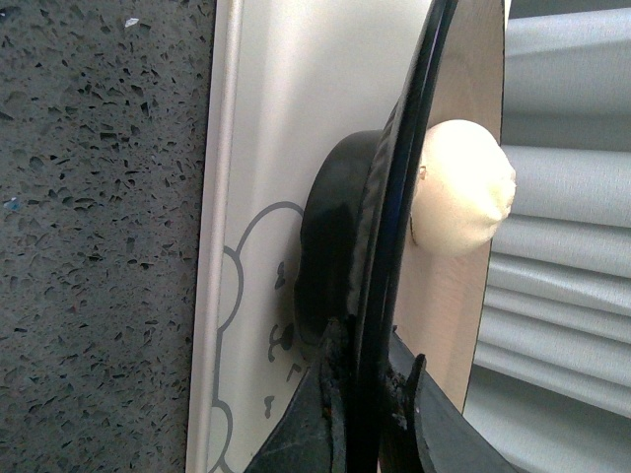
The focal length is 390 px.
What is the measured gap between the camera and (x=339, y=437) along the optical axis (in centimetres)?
6.2

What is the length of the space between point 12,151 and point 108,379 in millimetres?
61

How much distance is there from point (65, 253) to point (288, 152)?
79 mm

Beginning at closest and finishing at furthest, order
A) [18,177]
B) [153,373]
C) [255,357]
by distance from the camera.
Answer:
[18,177] → [153,373] → [255,357]

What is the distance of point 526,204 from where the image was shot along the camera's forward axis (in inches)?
13.42

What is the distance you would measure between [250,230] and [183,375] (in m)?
0.051

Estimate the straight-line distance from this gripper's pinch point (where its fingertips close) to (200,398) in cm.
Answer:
5.6

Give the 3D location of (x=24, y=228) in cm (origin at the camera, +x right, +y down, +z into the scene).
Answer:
(-6.2, -0.3, 8.2)

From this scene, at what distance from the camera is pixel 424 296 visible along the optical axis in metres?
0.209

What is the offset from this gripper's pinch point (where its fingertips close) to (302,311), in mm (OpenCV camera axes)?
(-13, 4, 47)

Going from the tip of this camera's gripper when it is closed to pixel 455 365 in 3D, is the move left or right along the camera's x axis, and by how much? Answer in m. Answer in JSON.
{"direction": "right", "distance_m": 0.083}

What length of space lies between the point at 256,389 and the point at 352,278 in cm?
8.7

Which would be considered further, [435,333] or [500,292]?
[500,292]

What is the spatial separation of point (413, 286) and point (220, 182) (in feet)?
0.391

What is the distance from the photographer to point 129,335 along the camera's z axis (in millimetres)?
107

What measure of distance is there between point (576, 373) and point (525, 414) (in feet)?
0.245

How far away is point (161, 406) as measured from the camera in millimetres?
120

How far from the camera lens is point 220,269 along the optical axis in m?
0.116

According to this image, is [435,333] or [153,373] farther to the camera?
[435,333]

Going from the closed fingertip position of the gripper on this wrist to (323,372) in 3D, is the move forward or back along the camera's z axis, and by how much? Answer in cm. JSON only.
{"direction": "back", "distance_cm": 2.4}

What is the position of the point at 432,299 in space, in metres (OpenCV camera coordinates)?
(0.065, 0.032, 0.217)

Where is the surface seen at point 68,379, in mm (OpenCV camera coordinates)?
(-61, 34, 95)

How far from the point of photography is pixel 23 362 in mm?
87

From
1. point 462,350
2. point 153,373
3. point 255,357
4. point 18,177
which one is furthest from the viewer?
point 462,350

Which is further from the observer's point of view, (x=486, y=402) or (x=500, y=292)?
(x=486, y=402)

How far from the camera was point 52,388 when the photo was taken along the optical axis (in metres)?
0.093

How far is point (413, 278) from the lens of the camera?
0.191 meters
